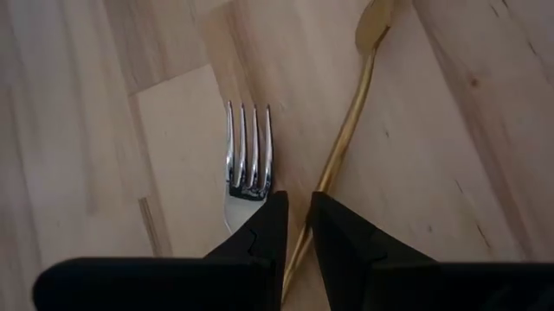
If the camera were pointing due south, would the gold fork at pixel 347,130 be west or east of the silver fork at pixel 248,192? West.
Working up from the photo's lower edge, would the silver fork at pixel 248,192 be met sooner than the gold fork at pixel 347,130? Yes.
Is it false or true that the gold fork at pixel 347,130 lies on the side of the silver fork at pixel 248,192 opposite the left? True.
